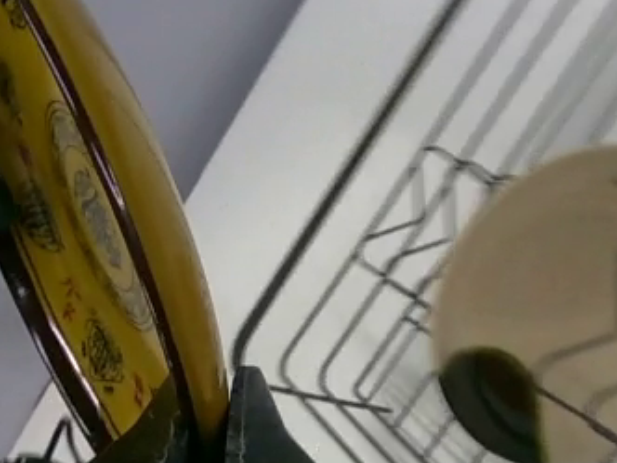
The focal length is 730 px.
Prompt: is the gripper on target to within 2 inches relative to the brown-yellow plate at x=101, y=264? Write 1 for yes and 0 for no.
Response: 1

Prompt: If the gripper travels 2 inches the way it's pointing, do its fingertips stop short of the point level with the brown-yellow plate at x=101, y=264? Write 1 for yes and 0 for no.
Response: 0

